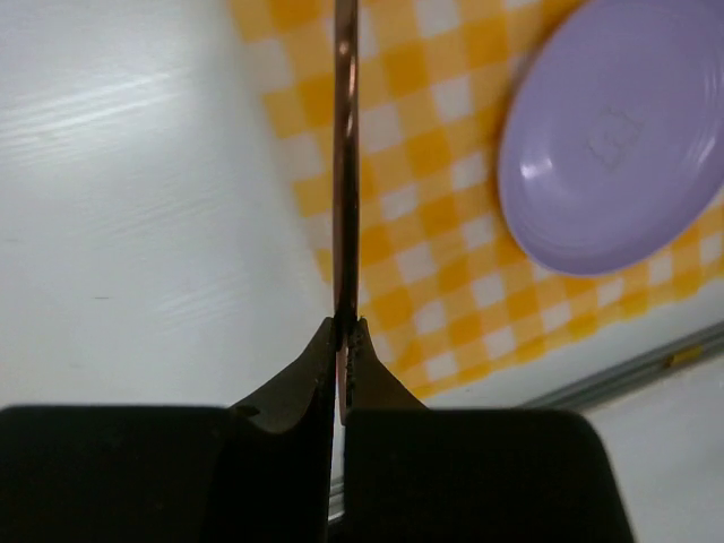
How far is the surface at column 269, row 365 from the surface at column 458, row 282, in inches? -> 6.1 inches
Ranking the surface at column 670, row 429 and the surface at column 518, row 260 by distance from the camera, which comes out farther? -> the surface at column 670, row 429
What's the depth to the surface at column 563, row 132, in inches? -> 11.8 inches
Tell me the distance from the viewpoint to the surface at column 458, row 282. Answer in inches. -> 13.0 inches
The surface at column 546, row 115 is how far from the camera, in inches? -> 11.4 inches
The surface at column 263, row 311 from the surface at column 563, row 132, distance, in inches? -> 9.5 inches
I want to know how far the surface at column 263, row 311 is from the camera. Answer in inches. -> 12.3 inches
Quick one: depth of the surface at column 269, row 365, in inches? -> 13.1 inches
